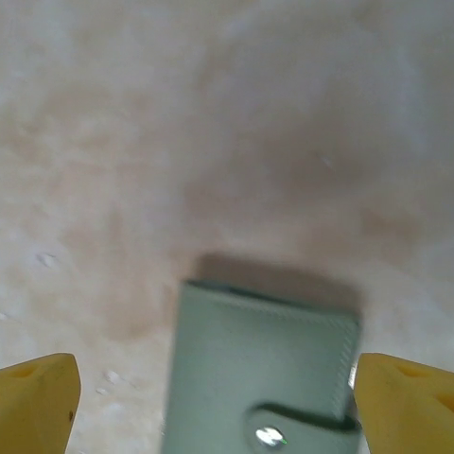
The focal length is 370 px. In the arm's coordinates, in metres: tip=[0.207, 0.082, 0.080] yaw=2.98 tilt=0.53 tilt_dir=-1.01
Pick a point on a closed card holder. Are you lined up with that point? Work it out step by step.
Closed card holder: pixel (257, 345)
Going straight down, the gripper lands at: (270, 309)
Gap right in the image ≈ -0.005 m
Gap up in the image ≈ -0.016 m
Image right, in the arm's axes = (cos(yaw), sin(yaw)) = (cos(2.98), sin(2.98)) = (-0.987, 0.161)
Image up, in the arm's axes = (-sin(yaw), cos(yaw)) = (-0.161, -0.987)
Move = gap right × image right + gap up × image up = -0.005 × (-0.987, 0.161) + (-0.016) × (-0.161, -0.987) = (0.008, 0.015) m
Goal = tip + move = (0.207, 0.082) + (0.008, 0.015) = (0.215, 0.097) m
Length of the move = √(0.008² + 0.015²) = 0.017 m
Lined up (within 0.02 m)? 0.017 < 0.02, so yes
